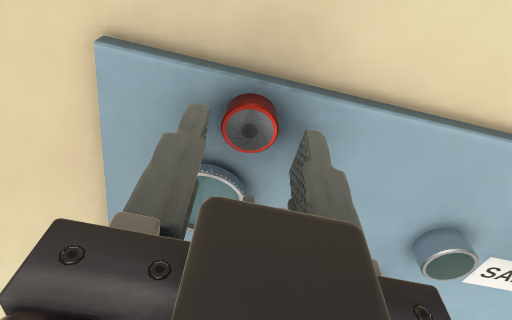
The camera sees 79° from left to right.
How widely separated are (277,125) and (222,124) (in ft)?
0.095

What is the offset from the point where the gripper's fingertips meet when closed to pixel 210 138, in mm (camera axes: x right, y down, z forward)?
(-25, -3, 28)

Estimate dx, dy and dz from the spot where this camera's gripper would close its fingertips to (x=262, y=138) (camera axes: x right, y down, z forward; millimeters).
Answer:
(5, -2, 10)

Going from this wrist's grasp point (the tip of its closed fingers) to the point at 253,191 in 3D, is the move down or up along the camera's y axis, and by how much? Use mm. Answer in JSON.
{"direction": "down", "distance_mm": 31}

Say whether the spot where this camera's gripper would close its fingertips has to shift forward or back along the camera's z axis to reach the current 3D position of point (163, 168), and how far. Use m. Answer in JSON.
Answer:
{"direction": "back", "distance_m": 0.054}

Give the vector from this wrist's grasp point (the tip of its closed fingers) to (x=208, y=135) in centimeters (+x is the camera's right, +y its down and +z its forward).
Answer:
(-2.7, -0.5, 2.7)

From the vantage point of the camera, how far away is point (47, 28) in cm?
16.3

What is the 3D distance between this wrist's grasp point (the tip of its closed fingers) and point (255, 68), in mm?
43

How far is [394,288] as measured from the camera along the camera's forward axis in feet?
0.251

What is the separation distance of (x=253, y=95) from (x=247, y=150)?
0.100 feet

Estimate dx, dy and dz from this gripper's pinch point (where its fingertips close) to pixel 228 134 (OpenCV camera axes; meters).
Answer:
(-0.013, -0.004, 0.010)

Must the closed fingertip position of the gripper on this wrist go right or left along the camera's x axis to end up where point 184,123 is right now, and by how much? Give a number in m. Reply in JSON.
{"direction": "left", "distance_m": 0.028}

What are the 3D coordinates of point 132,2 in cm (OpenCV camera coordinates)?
(-6.1, -7.8, 15.4)

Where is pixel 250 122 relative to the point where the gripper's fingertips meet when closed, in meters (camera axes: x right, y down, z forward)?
(-0.001, -0.010, 0.005)

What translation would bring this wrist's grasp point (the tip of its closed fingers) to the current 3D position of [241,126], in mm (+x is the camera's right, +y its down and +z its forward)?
(-6, -8, 6)

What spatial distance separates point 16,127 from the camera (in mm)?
201

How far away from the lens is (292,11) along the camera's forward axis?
154mm

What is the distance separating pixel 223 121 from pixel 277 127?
0.029m

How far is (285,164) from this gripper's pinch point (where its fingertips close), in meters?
0.045

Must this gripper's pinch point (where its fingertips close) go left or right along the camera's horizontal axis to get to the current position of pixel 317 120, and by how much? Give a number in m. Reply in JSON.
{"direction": "right", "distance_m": 0.037}
